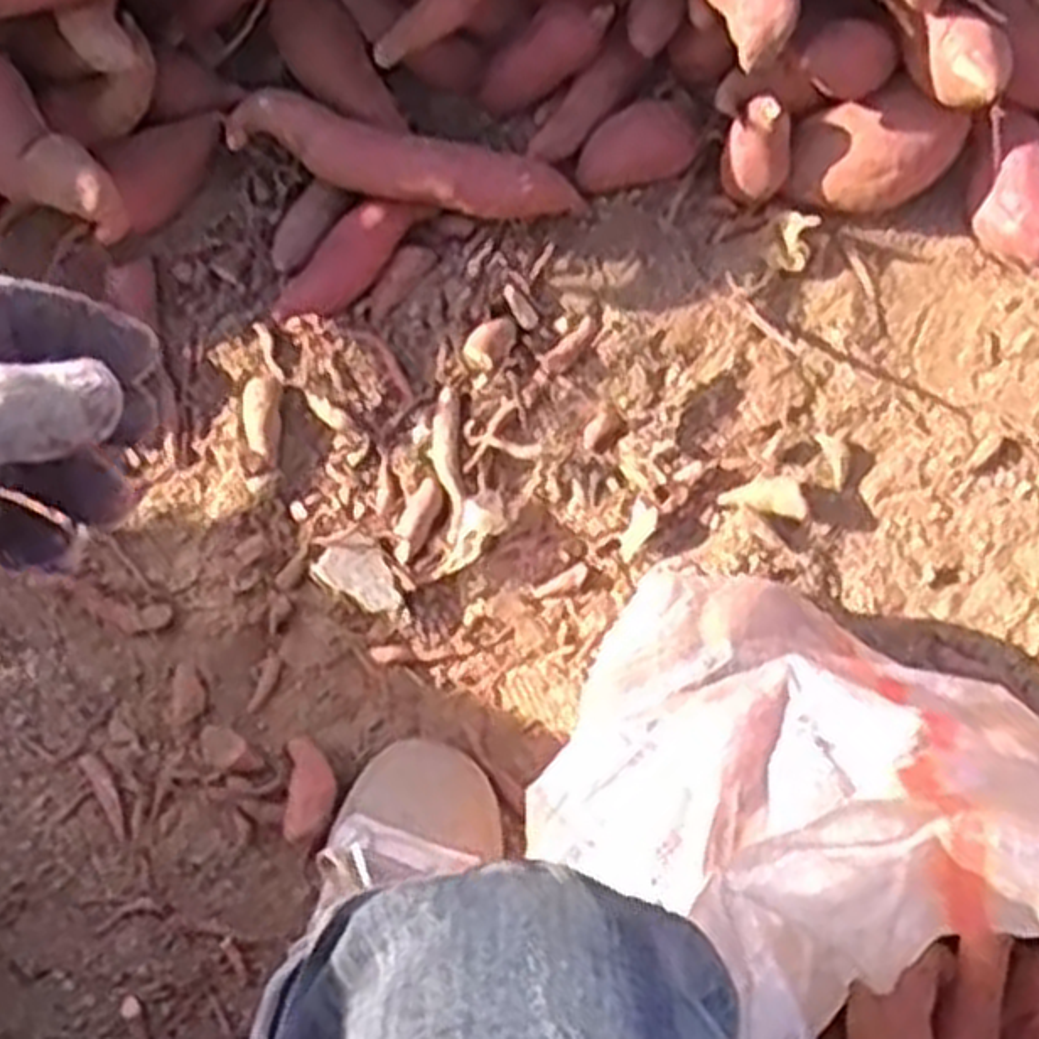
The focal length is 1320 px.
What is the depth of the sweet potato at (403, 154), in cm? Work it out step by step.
Opposite edges: (229, 116), (578, 213)
Actual span: about 22.5 cm
Span in the image = sqrt((578 - 229)^2 + (213 - 116)^2) = 362 px
Depth = focal length * actual span / span in the image = 1320 * 22.5 / 362 = 82.0 cm
